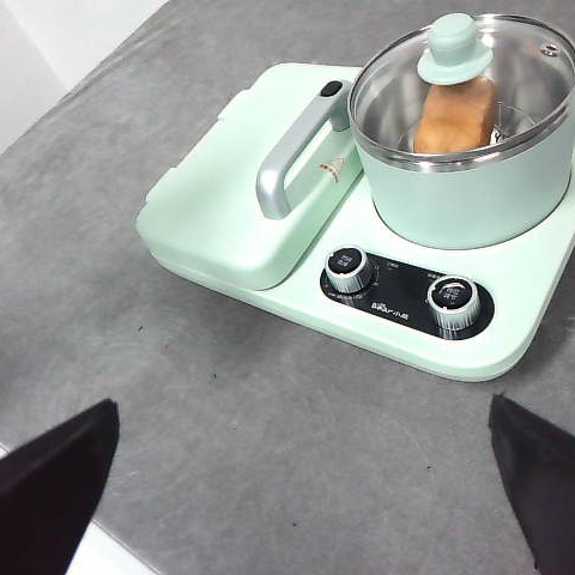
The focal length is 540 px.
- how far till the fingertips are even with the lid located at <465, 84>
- Approximately 28.6 cm.
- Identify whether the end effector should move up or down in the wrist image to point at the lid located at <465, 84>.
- Up.
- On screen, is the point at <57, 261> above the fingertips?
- Yes.
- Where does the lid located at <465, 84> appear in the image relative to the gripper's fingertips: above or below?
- Above.
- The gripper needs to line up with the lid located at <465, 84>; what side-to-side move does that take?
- Right by 10.9 cm.
